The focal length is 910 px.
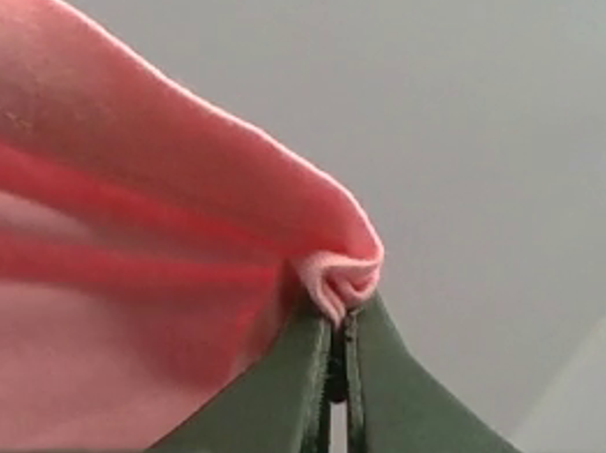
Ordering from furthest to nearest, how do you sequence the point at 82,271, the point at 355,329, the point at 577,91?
the point at 577,91
the point at 82,271
the point at 355,329

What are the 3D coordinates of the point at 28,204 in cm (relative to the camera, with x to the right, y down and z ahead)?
(-4.0, -0.3, 13.6)

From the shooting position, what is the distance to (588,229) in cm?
71.8

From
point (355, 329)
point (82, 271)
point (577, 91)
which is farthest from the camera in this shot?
point (577, 91)

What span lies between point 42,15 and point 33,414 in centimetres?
6.2

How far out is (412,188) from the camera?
28.00 inches

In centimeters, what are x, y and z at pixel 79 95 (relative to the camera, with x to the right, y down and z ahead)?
(-3.0, -1.8, 12.5)

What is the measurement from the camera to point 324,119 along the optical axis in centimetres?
70.2

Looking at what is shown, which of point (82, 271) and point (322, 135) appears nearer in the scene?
point (82, 271)

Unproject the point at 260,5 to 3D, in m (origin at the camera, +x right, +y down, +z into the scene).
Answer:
(-0.032, -0.169, 0.689)

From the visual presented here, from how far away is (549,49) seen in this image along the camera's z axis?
69.1 centimetres

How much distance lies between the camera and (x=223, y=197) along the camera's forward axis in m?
0.131

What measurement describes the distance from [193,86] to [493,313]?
298 millimetres

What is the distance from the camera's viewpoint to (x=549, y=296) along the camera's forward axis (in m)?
0.728

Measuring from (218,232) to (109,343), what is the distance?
27mm

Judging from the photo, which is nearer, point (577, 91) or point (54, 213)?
point (54, 213)

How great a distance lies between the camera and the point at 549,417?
0.725 metres

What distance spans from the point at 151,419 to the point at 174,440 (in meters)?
0.061

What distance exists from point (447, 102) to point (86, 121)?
1.954ft

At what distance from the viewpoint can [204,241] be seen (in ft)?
0.449

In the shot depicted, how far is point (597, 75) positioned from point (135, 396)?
2.042 feet

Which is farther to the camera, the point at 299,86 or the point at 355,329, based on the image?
the point at 299,86

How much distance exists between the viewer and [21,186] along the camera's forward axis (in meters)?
0.134
